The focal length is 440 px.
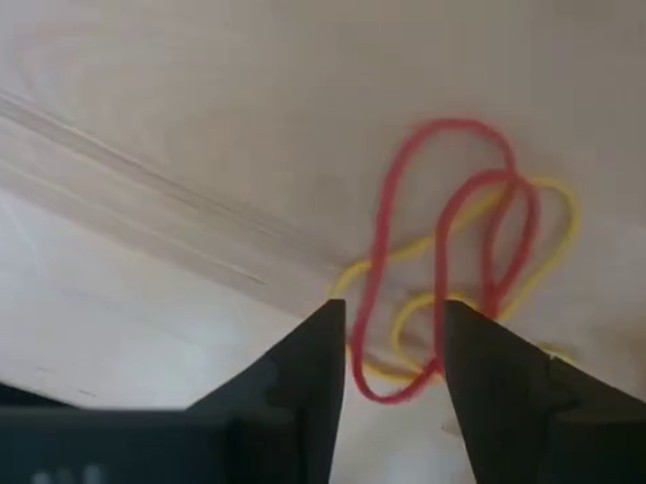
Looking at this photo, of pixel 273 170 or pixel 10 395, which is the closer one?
pixel 273 170

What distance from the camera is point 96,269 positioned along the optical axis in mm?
129

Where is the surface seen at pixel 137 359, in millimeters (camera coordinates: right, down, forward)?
(-59, 38, 144)

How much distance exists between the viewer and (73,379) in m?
0.150

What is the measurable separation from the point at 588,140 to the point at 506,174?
2.1 centimetres

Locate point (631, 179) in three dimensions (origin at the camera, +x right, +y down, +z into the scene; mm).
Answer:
(81, -16, 108)

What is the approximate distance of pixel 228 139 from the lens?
0.109m

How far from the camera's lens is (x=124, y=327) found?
13.8cm

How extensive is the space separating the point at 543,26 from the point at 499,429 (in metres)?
0.085

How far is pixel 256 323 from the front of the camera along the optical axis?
135 mm

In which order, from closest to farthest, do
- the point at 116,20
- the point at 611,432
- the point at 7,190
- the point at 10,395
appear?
the point at 611,432
the point at 116,20
the point at 7,190
the point at 10,395

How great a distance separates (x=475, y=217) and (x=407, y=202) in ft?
0.063

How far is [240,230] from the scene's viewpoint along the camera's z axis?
0.121 meters

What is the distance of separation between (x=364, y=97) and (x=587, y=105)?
0.054m

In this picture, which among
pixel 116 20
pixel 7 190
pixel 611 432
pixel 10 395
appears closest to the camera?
pixel 611 432

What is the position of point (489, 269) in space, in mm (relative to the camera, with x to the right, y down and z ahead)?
(48, 8, 123)

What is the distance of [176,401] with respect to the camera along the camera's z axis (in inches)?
5.99

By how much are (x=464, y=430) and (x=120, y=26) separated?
0.113 m

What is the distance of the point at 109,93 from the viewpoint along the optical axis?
0.346 ft

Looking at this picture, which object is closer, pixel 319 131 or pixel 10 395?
pixel 319 131

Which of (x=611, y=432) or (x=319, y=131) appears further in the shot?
(x=319, y=131)

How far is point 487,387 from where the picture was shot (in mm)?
74

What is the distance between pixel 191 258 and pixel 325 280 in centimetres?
3.8
